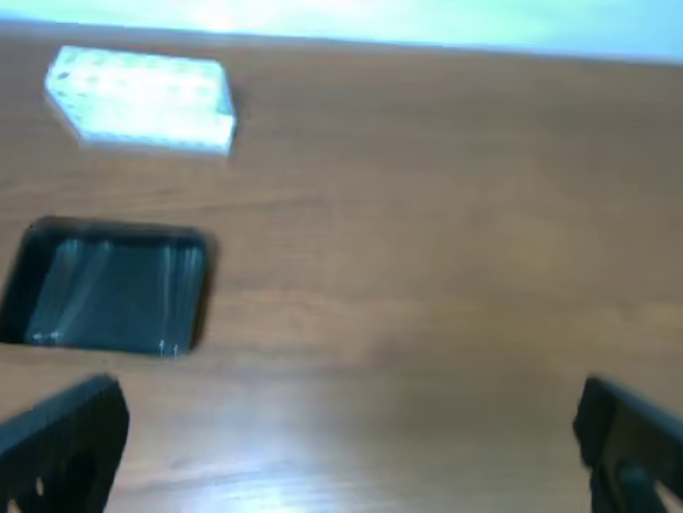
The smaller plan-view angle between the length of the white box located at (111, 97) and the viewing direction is 89°.
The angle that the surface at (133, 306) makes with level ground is 1°.
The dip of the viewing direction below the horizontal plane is 65°.
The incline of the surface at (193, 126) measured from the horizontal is 83°.
